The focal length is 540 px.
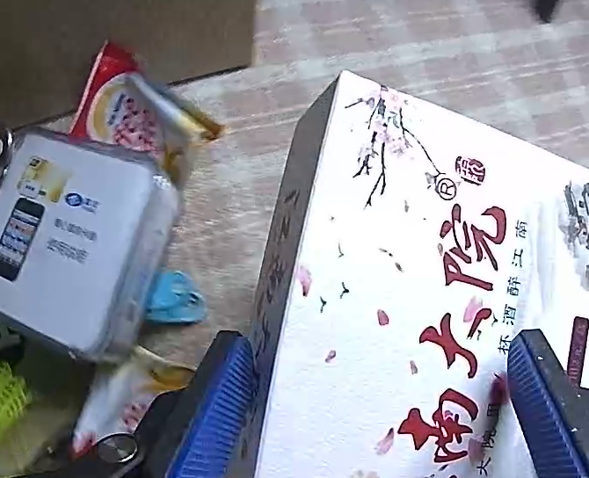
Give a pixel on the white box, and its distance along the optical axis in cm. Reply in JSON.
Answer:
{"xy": [446, 342], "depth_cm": 10.6}

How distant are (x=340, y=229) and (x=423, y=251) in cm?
1.8

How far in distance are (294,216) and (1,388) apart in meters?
0.134

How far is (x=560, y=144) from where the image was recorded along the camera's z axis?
25.4 cm

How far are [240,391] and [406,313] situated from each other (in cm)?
3.6

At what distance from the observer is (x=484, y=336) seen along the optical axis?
0.109 meters

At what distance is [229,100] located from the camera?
0.228m

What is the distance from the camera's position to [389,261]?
104 millimetres

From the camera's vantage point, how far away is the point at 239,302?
21.3cm

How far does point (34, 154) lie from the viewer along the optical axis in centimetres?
17.7

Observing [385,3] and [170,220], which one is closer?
[170,220]

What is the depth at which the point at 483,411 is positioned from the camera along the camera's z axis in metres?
0.107

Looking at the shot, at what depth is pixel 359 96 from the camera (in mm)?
106

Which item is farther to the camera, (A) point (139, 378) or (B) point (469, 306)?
(A) point (139, 378)

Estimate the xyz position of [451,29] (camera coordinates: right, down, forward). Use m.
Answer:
(0.079, -0.108, 0.255)

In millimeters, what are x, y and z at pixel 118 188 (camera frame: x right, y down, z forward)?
(-58, -16, 171)

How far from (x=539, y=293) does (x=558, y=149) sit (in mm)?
170

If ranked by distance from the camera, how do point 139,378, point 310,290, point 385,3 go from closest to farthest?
point 310,290
point 139,378
point 385,3
